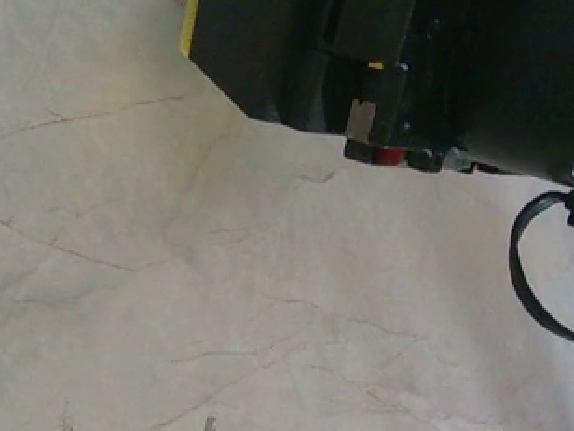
Question: Depth-wise, which is further back, the spot at pixel (79,254) or the spot at pixel (353,84)? Reply in plain English.
Answer: Of the spot at pixel (79,254) and the spot at pixel (353,84), the one farther from the camera is the spot at pixel (79,254).

Question: Distance from camera: which is greater, the spot at pixel (392,375) or the spot at pixel (535,181)? Reply in plain English.
Answer: Of the spot at pixel (392,375) and the spot at pixel (535,181), the camera is farther from the spot at pixel (535,181).

Question: I'm trying to figure out if the spot at pixel (15,355) or the spot at pixel (127,75) is closer to the camera. Which? Reply in plain English.
Answer: From the camera's viewpoint, the closer of the spot at pixel (15,355) and the spot at pixel (127,75) is the spot at pixel (15,355).

